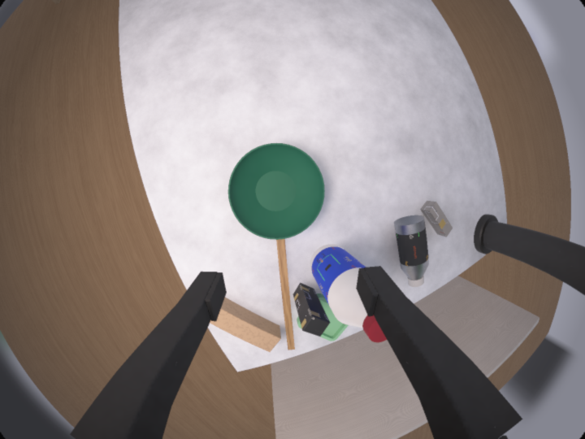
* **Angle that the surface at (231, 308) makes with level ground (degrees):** 90
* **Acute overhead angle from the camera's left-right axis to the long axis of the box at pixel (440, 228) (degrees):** 43
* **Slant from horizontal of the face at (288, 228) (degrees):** 50
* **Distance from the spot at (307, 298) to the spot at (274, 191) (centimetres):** 15.6
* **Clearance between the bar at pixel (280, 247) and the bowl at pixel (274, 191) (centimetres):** 2.4
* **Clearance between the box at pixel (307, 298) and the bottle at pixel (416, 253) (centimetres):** 14.8
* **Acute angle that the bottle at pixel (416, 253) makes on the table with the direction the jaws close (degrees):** 75
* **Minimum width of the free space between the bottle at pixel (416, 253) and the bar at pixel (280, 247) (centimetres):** 17.2
